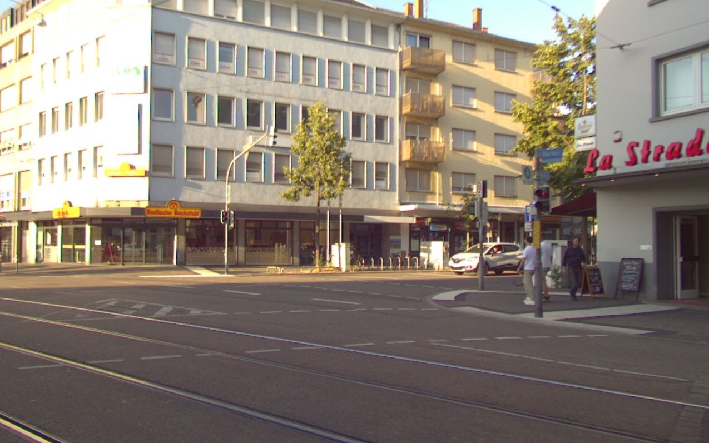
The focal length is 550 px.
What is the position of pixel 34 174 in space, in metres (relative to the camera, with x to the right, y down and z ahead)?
(-21.17, -3.01, 34.49)

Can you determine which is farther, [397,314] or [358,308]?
[358,308]

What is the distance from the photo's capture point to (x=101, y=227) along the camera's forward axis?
99.3ft

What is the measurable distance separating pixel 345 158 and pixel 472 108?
15.4 metres

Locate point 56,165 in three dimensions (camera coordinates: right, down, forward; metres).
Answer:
(-18.60, -3.41, 32.80)

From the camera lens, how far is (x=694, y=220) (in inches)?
671

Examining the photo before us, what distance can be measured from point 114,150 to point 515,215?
1085 inches

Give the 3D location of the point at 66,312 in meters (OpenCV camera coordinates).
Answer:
(-6.15, 1.89, 11.20)

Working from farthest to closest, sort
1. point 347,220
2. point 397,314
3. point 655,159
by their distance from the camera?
point 347,220 > point 655,159 > point 397,314

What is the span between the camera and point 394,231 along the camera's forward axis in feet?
123

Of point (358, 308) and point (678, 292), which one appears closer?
point (358, 308)

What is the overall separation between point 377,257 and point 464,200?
25.8 ft

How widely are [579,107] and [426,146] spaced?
1512cm

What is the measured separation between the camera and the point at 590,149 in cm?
1767

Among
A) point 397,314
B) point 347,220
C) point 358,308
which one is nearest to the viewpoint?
point 397,314

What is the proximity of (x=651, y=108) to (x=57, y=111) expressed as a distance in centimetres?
3194

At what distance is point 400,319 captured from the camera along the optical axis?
11669 millimetres

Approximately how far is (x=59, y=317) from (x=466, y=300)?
10532mm

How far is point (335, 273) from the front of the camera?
2998 cm

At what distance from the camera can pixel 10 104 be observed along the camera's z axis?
37624 millimetres

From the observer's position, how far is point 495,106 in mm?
42785

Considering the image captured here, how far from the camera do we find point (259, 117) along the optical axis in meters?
33.0
